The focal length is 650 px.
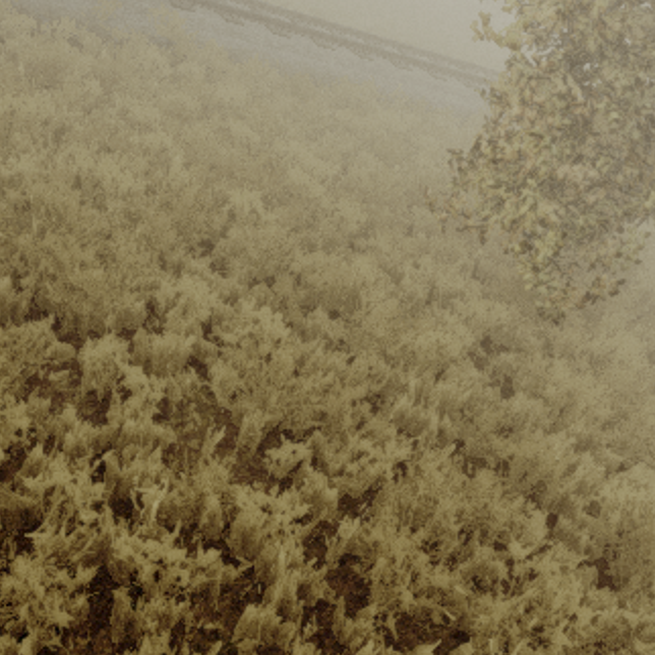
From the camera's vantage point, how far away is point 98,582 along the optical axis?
3.85 metres

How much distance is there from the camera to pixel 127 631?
11.8 feet

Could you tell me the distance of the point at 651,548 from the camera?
4589 millimetres

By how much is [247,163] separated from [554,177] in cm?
394

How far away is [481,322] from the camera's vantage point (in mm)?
6767

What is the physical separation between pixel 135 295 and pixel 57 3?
7968mm

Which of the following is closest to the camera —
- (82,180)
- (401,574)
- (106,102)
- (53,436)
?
(401,574)

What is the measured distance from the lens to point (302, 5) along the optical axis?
18.3m

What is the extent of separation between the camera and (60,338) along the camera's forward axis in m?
5.27

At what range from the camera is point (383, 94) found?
526 inches

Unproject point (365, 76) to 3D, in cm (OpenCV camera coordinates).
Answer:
(84, -549, 1366)

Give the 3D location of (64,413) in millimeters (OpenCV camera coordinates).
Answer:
(-1700, 538, 4442)

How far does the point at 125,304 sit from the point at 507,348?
13.8 ft

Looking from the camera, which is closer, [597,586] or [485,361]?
[597,586]

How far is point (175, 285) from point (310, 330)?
4.17 feet

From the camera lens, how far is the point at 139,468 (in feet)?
13.7

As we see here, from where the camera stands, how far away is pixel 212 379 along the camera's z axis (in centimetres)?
538

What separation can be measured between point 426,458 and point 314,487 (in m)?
0.90

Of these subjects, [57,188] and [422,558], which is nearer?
[422,558]

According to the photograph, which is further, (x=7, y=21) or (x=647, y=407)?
(x=7, y=21)

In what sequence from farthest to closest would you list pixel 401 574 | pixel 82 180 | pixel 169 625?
pixel 82 180
pixel 401 574
pixel 169 625

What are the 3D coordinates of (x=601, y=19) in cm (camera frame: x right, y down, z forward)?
(266, -299, 590)

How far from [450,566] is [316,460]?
122cm
